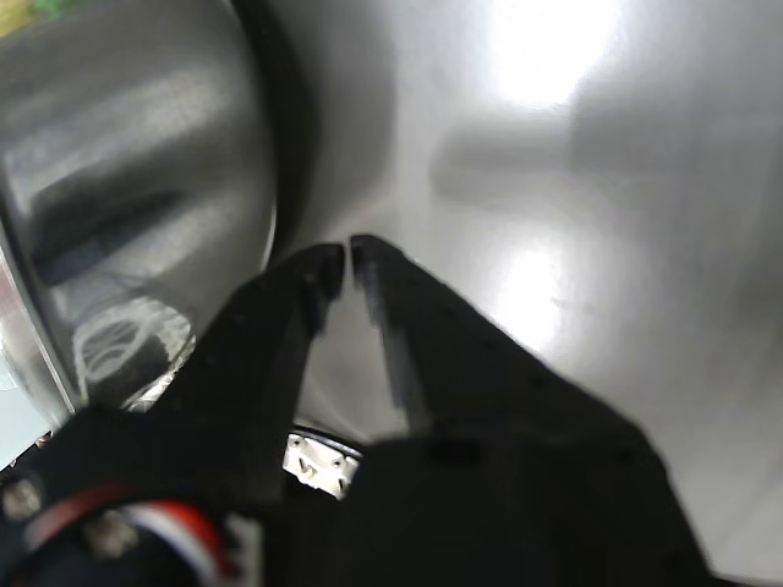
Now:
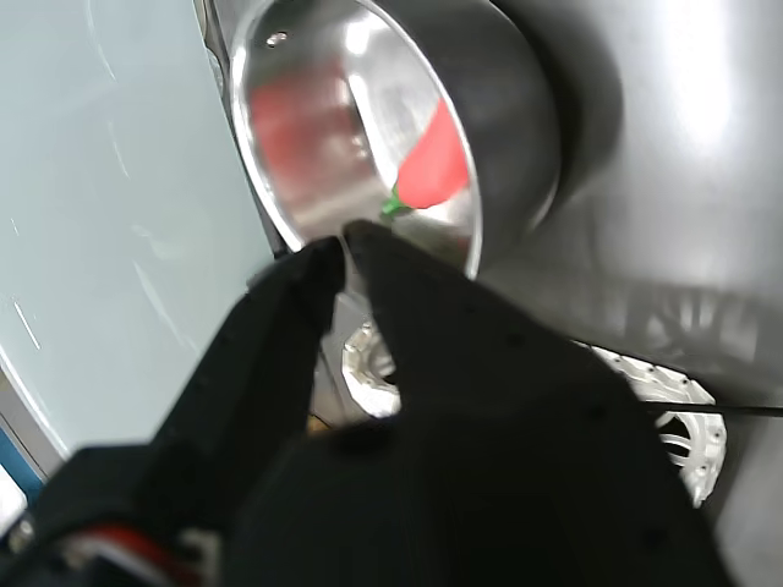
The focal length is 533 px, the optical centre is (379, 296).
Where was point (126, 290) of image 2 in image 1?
out of view
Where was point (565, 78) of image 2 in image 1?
[291, 66]
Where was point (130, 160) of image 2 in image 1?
out of view
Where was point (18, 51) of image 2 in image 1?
out of view
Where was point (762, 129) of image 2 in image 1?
[686, 185]
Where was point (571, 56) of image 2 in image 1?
[303, 26]
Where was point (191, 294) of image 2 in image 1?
out of view
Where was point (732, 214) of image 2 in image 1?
[588, 329]
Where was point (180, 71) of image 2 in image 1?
out of view
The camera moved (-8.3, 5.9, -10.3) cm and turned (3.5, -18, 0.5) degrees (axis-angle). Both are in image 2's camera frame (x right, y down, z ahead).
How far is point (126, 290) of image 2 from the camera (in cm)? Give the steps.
In image 1: out of view, so can't triangulate
Depth ≈ 53.8 cm
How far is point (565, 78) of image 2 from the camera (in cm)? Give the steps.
In image 1: (291, 66)
Lens distortion: too large to triangulate
Depth ≈ 25.7 cm
